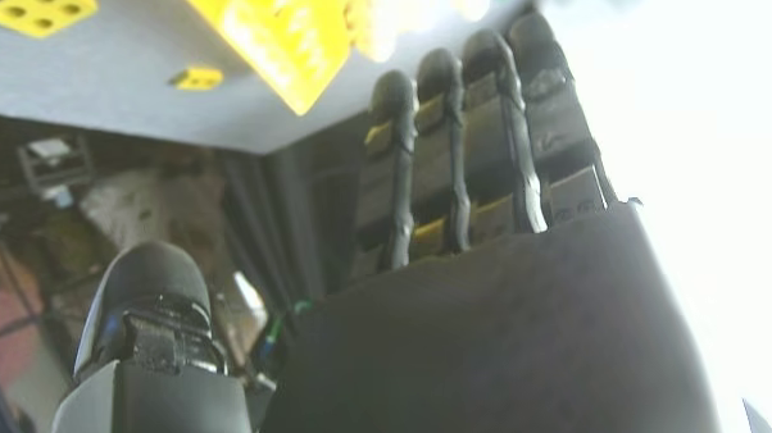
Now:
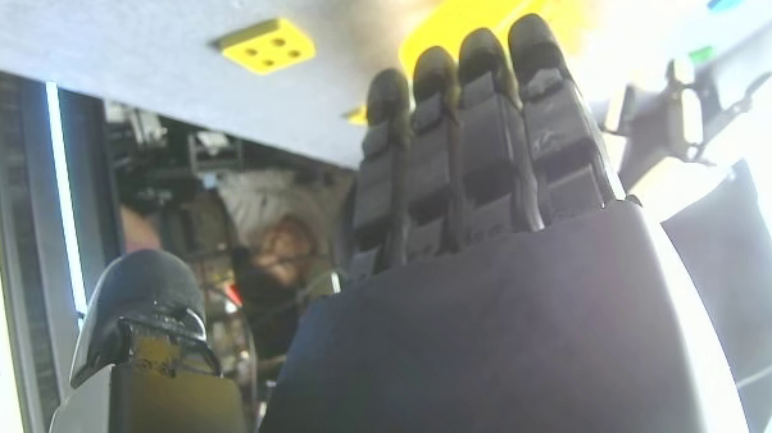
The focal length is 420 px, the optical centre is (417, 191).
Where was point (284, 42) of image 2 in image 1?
out of view
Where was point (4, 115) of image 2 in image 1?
out of view
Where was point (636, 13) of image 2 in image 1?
out of view
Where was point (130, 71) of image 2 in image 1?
out of view
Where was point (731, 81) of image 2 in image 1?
[549, 5]
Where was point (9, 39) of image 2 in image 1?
out of view
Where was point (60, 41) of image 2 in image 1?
out of view
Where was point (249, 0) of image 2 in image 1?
out of view
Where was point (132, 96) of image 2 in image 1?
out of view
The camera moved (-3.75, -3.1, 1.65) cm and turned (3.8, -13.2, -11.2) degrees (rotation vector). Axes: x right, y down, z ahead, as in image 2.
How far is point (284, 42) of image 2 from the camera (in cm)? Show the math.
Same point in image 1: out of view, so can't triangulate
Estimated depth: about 24.0 cm
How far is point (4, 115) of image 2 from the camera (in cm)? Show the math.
Same point in image 1: out of view, so can't triangulate
Estimated depth: about 35.5 cm
